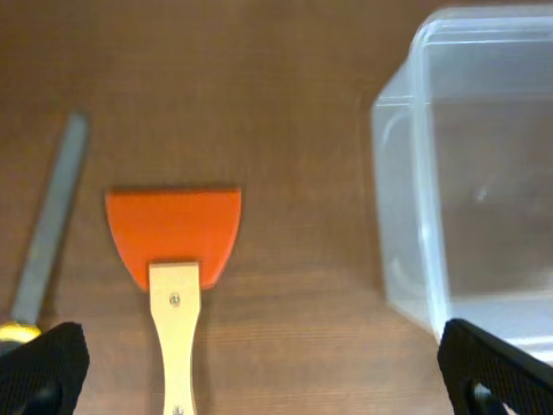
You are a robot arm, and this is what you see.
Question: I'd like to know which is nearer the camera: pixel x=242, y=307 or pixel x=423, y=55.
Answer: pixel x=423, y=55

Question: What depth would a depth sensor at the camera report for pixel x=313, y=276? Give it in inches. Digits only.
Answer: 11.2

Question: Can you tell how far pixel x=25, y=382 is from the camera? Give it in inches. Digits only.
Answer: 2.8

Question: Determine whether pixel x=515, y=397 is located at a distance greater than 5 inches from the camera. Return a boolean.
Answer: false

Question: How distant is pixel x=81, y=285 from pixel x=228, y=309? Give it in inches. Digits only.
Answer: 4.3

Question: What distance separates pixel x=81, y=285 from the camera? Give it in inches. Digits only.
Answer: 10.5

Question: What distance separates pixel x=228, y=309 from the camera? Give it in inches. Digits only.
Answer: 10.8

